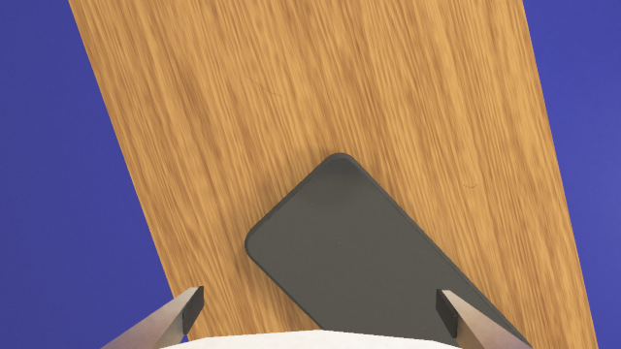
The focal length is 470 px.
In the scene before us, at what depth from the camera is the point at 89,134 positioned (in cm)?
23.4

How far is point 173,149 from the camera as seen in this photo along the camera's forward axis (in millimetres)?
233

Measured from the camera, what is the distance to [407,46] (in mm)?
221

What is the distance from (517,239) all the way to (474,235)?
2.1 cm

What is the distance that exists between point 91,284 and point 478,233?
20.2 centimetres

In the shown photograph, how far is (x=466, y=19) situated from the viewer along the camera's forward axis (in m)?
0.219

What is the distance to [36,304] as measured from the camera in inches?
9.80

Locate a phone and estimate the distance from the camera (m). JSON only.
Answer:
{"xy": [359, 258], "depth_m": 0.230}

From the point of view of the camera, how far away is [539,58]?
22.1cm

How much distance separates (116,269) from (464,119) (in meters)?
0.192

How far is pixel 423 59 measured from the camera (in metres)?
0.222

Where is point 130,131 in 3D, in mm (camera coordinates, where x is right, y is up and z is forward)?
(-90, 21, 232)

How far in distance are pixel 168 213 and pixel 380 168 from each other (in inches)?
4.33

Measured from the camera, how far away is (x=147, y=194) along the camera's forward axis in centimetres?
23.7

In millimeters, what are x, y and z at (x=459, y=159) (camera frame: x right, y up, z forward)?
(73, 7, 229)
